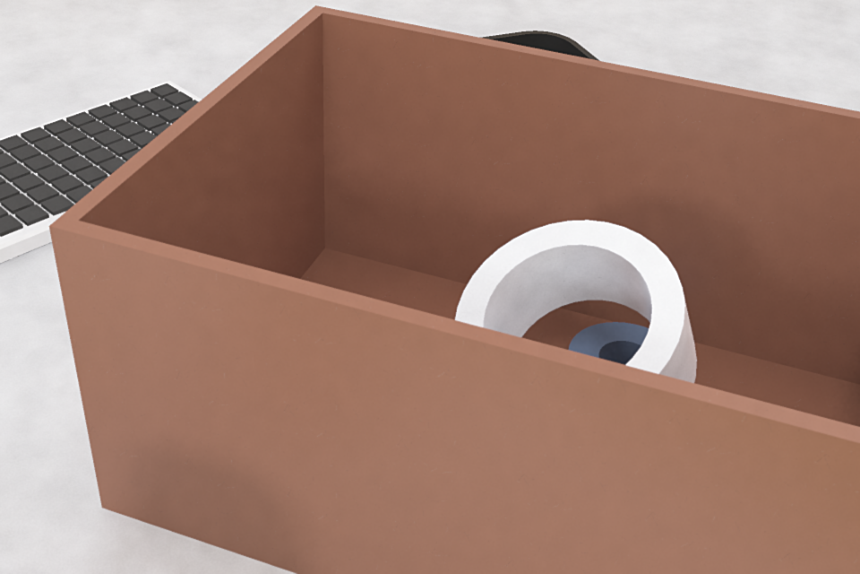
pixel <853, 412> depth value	25 in
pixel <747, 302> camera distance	26 in
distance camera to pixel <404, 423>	18 in
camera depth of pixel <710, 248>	25 in
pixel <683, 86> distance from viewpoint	23 in
